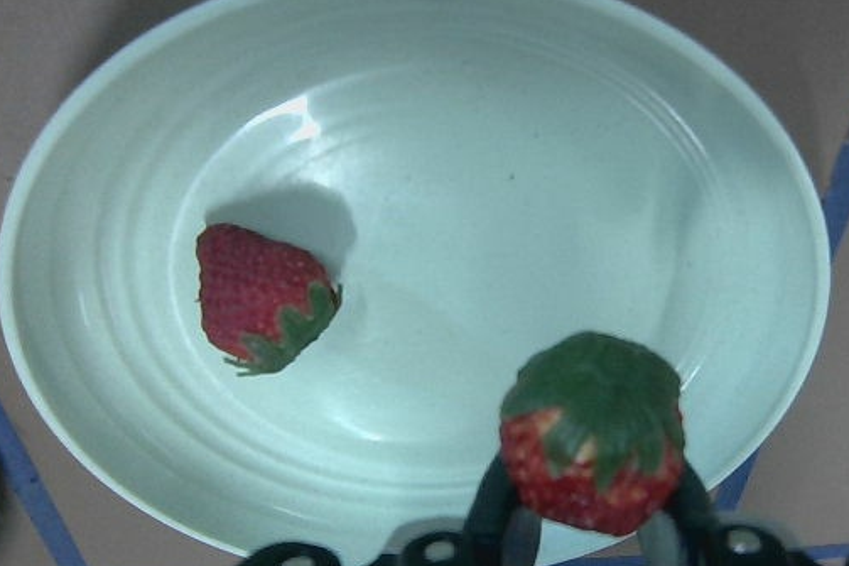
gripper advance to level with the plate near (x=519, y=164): 0.039m
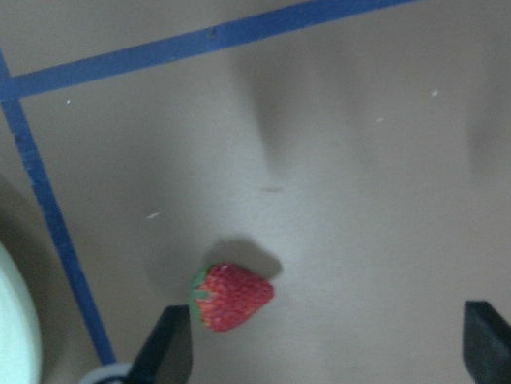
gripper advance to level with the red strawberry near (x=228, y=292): 0.037m
